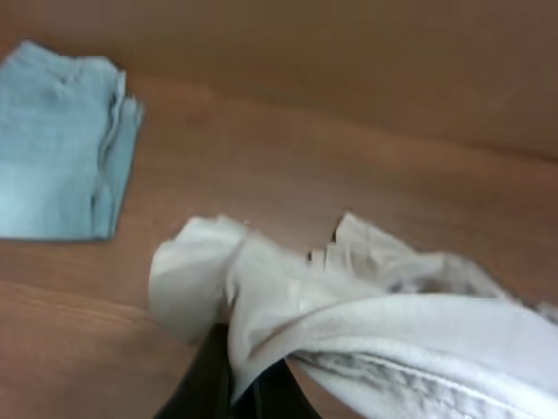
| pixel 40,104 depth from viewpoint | 52 cm |
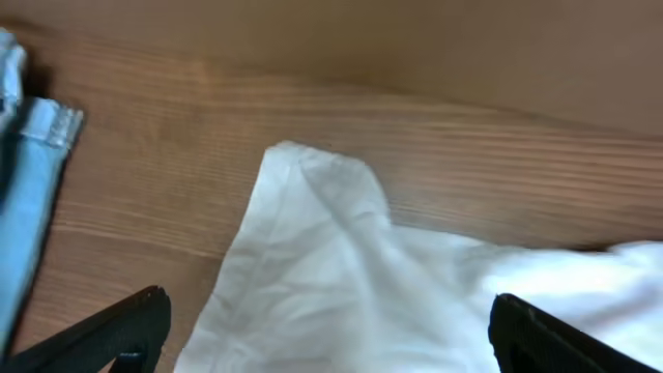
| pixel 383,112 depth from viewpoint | 29 cm |
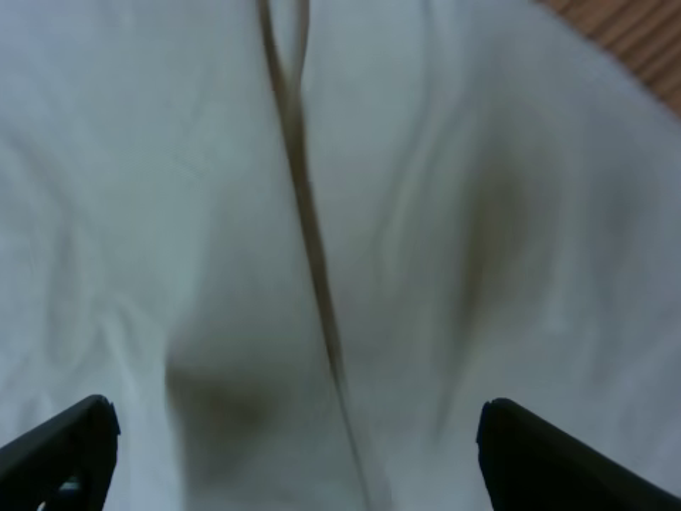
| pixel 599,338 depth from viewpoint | 16 cm |
